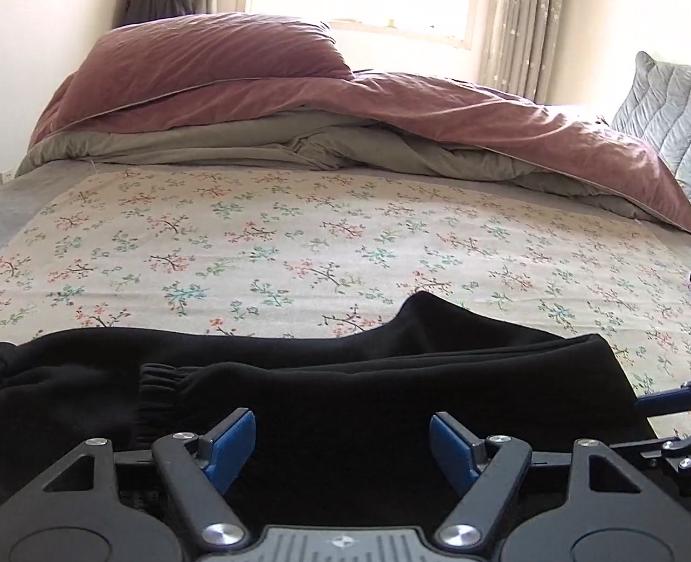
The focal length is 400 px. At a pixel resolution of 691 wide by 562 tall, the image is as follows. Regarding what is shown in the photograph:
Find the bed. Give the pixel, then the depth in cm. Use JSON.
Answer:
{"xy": [301, 238], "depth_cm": 48.5}

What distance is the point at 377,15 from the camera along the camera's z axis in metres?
2.202

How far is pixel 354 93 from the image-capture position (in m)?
0.728

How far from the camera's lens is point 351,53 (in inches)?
89.92

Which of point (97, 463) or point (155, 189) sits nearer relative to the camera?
point (97, 463)

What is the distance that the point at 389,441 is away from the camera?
0.695ft

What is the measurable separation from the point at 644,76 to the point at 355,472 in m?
2.089

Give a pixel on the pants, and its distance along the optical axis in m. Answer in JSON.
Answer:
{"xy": [333, 388], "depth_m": 0.208}

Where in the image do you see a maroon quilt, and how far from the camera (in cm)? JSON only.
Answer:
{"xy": [408, 102], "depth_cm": 75.0}

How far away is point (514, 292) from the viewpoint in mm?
422

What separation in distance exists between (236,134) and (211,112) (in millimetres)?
77

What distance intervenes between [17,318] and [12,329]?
0.017m

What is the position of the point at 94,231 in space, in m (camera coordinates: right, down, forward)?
(-0.329, -0.073, 0.453)

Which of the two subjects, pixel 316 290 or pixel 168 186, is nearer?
pixel 316 290

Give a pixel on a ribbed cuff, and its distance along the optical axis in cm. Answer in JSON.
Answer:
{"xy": [154, 382], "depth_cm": 18.6}

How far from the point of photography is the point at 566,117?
0.869m

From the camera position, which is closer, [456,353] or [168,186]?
[456,353]

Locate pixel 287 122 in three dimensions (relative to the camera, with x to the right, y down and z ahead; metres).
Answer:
(-0.112, -0.310, 0.733)

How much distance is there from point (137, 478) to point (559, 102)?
2.917 metres

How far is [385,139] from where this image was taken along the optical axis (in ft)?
2.475

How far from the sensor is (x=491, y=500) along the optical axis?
0.066 m
